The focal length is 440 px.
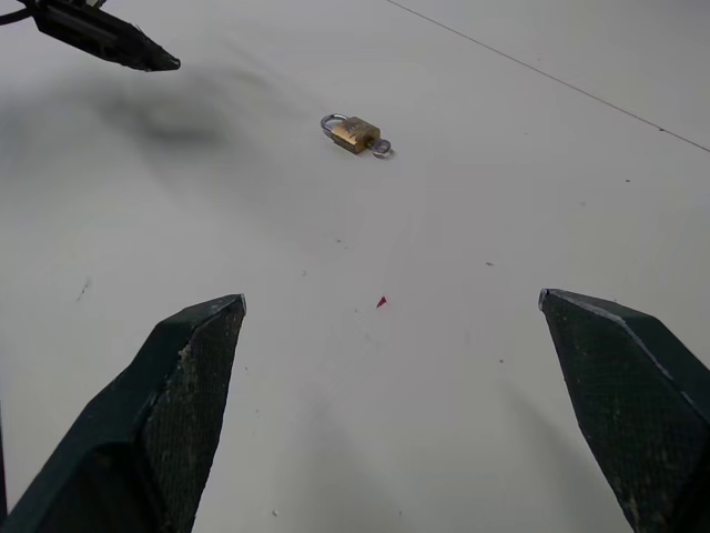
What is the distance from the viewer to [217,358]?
0.085 metres

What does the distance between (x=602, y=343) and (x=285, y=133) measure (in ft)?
0.827

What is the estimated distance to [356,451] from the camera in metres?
0.151

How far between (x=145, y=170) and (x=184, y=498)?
0.820ft

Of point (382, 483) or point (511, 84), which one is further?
point (511, 84)

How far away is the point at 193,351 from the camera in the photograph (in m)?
0.073

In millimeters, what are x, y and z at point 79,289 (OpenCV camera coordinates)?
(-134, 11, 216)

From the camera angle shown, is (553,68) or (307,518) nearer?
(307,518)

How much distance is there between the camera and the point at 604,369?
0.256 feet

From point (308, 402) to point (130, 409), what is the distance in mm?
111

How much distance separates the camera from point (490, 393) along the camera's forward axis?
6.23 inches

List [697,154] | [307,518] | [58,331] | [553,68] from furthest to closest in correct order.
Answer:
[553,68], [697,154], [58,331], [307,518]

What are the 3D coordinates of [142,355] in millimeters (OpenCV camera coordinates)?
(-33, 14, 69)

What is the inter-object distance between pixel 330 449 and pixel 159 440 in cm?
10.0

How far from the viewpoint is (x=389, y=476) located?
0.144 meters

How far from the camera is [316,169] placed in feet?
0.873

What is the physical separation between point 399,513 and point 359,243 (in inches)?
4.95

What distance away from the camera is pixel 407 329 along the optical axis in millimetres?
189

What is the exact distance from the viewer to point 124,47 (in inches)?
10.12

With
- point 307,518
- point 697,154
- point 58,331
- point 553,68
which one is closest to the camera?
point 307,518

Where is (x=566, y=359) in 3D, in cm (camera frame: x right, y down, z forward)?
(4.6, 2.0, 9.2)

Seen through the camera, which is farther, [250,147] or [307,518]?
[250,147]
